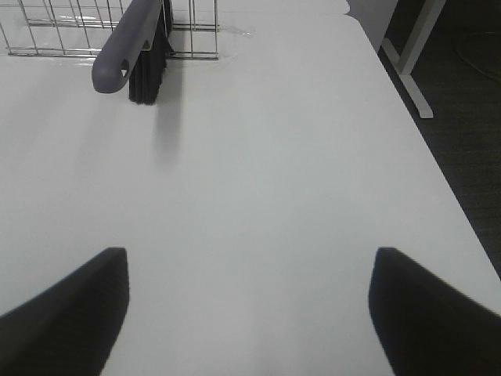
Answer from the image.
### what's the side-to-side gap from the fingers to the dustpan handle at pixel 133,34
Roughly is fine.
left 11cm

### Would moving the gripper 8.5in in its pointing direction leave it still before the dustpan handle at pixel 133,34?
yep

